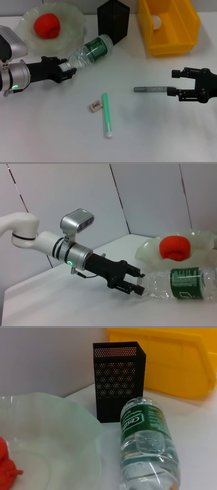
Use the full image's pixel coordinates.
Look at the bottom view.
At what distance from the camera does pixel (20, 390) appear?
Approximately 33.1 cm.
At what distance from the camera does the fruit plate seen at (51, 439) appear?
Approximately 29.4 cm.
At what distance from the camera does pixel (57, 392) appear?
Approximately 39.0 cm.
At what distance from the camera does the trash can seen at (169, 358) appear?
Approximately 36.4 cm.
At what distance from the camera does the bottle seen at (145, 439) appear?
Approximately 21.1 cm.
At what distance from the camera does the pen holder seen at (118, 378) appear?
Approximately 29.2 cm.
